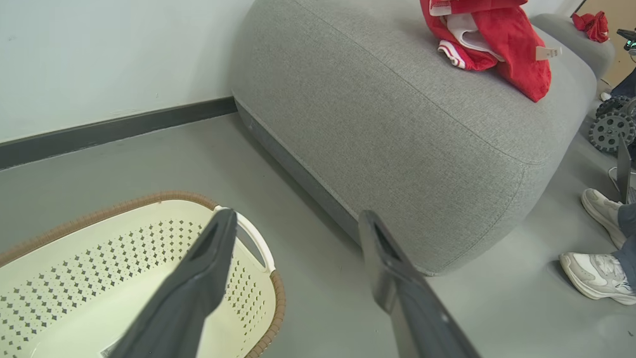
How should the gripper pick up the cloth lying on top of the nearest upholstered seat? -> Pinch a fold and lift gently.
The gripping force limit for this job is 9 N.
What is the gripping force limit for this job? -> The gripping force limit is 9 N.
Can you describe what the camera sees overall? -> A two-fingered gripper is held above a grey floor, next to a cream basket with a brown rim. A large grey upholstered seat stands nearby with red and white fabric on top. At the right edge, part of a person wearing light-coloured shoes is visible.
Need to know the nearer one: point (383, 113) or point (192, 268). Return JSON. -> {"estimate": "point (192, 268)"}
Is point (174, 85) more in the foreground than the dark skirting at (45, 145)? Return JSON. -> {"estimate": false}
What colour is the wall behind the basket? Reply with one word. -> White
